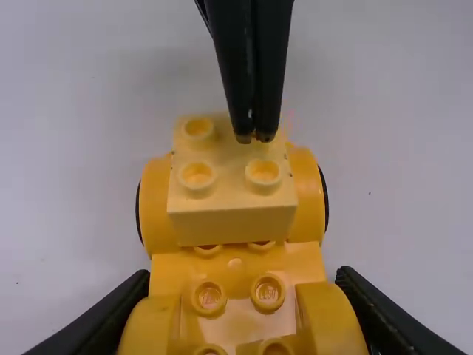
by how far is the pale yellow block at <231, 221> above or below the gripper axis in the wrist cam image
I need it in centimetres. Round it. up by 3 cm
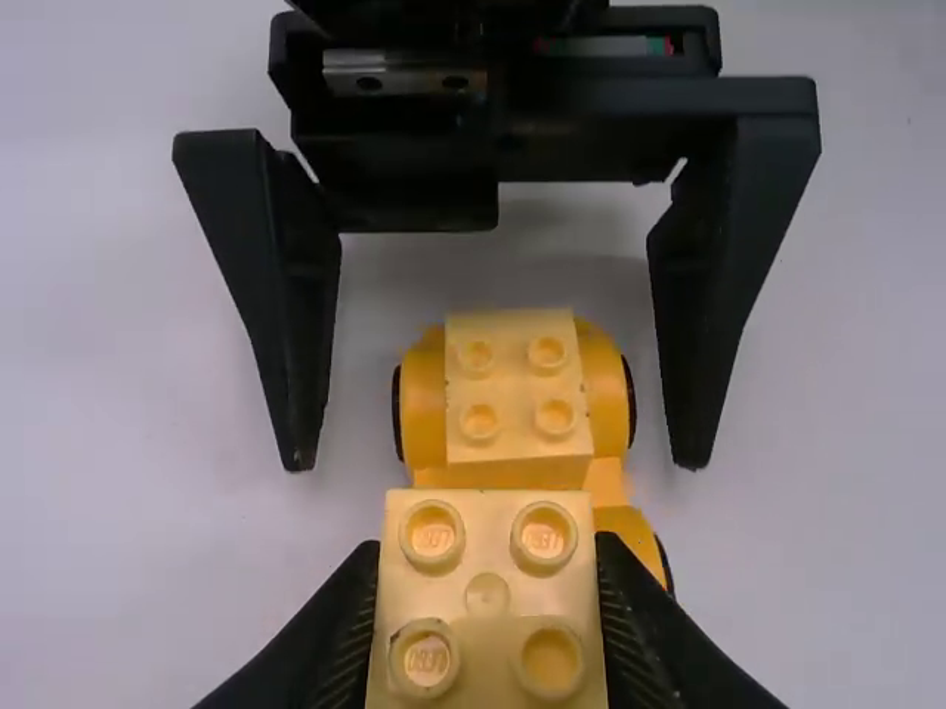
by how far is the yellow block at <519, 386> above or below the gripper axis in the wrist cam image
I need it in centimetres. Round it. up by 1 cm
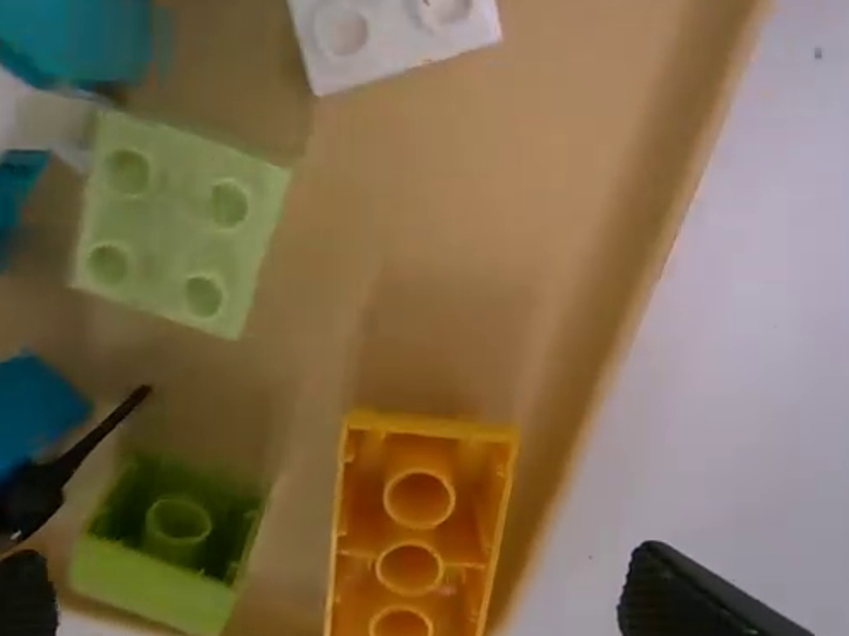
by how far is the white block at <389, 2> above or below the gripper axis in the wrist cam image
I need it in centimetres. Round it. up by 7 cm
